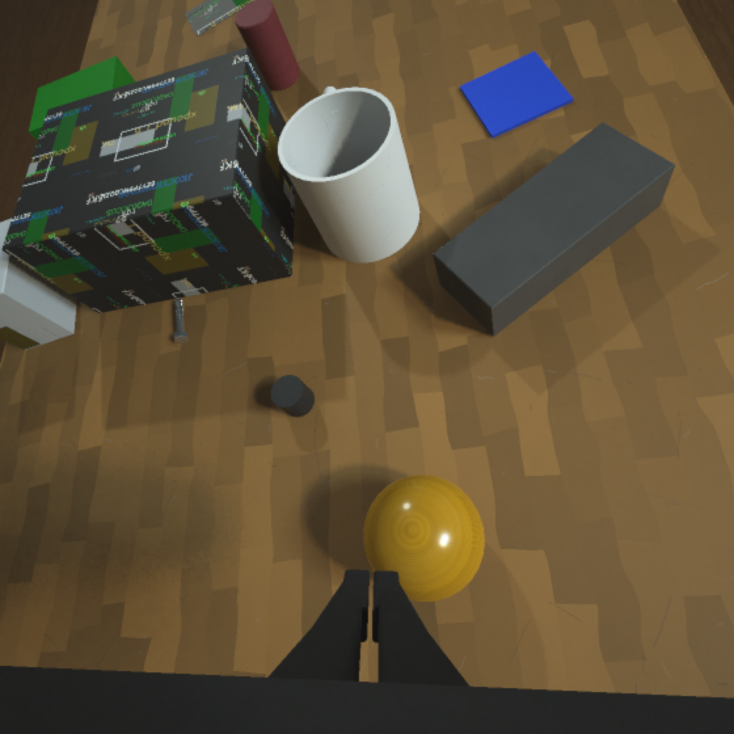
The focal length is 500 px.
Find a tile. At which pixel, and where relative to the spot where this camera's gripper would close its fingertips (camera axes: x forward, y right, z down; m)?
(515, 95), offset (0.241, 0.113, -0.269)

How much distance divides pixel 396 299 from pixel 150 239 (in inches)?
6.62

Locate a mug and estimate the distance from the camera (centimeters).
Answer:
(363, 195), 30.1 centimeters

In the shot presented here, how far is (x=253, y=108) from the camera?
344 mm

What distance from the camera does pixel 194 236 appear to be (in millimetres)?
327

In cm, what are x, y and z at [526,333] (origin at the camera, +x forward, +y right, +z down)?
(30.6, 9.8, -2.1)

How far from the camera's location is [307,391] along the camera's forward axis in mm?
316

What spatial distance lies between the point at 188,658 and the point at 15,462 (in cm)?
20.9

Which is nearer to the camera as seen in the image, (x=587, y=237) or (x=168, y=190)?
(x=587, y=237)

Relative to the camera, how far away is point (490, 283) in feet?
0.935

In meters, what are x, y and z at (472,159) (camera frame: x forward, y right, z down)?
(0.371, 0.079, -0.155)

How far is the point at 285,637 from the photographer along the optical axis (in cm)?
27.4

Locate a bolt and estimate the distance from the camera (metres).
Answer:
(180, 324), 0.375 metres

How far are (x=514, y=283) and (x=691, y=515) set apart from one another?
5.80 inches

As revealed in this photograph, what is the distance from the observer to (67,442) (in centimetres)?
36.8

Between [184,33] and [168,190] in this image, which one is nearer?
[168,190]

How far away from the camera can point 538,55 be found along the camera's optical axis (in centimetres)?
39.0

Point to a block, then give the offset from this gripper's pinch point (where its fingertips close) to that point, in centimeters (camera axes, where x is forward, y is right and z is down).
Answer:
[552,226], offset (14.9, 10.7, -14.3)

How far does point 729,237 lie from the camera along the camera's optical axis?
29.6cm

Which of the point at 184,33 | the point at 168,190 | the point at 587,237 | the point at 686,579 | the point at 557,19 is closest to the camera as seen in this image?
the point at 686,579

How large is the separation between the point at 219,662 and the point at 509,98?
42.9 centimetres

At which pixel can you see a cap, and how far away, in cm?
(292, 396), 30.9 cm

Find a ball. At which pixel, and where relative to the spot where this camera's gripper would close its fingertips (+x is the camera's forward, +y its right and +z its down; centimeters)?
(425,536), offset (8.0, 2.5, 1.3)
